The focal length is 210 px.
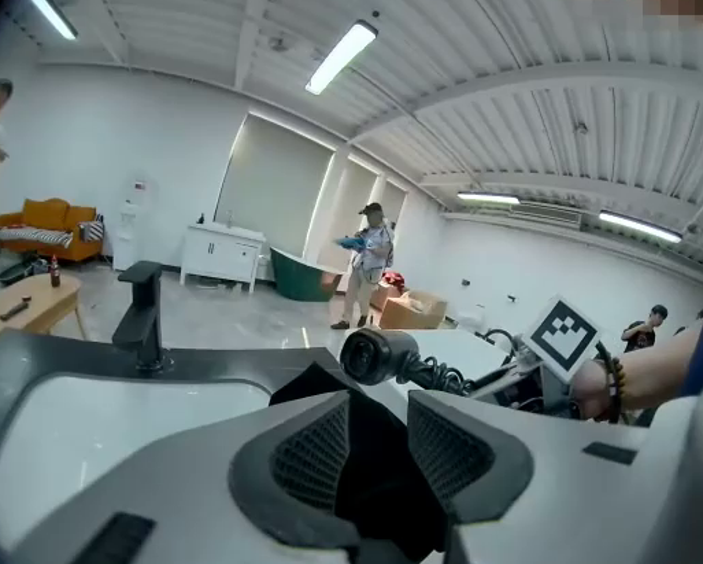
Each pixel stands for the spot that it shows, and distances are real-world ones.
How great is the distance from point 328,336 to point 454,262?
389.8 centimetres

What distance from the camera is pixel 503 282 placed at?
12.155ft

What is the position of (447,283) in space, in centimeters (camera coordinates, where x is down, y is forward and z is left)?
(1.8, 485.2, -240.4)

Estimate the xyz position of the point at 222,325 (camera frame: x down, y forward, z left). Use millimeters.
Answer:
(409, 1853, 1255)

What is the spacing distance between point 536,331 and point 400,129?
11.502 feet

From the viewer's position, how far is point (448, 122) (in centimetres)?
210.6

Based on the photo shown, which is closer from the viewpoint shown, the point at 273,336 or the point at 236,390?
the point at 236,390

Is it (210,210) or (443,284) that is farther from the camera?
(443,284)

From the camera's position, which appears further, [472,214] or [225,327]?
[472,214]

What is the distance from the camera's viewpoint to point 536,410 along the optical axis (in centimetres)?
13.5

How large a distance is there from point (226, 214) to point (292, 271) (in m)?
1.376

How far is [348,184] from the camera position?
3.779m

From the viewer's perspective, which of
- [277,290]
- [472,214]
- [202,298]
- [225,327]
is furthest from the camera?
[472,214]

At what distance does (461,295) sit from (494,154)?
317.8 centimetres

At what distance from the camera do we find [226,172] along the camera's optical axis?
2732 mm

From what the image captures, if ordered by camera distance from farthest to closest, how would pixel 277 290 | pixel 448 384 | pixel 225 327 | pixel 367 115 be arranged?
1. pixel 277 290
2. pixel 367 115
3. pixel 225 327
4. pixel 448 384

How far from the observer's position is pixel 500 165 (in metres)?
2.438

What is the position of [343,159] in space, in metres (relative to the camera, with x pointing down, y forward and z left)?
(-2.211, 3.492, 0.187)

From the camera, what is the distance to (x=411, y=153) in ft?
10.734

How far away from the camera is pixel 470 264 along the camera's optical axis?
4.394 m

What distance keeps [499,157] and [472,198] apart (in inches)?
40.68

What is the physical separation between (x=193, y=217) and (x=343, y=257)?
269.9 cm

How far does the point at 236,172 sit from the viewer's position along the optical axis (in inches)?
110.40
